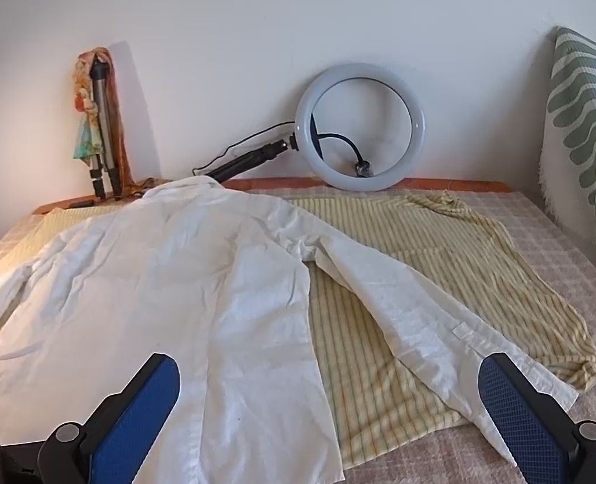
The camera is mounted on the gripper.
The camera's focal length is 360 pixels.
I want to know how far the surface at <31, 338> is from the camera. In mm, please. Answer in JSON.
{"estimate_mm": 346}
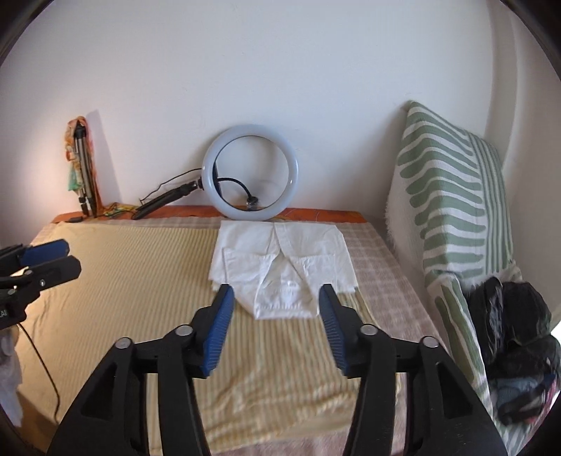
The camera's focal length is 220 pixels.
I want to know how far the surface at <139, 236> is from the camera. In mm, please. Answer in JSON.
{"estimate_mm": 453}
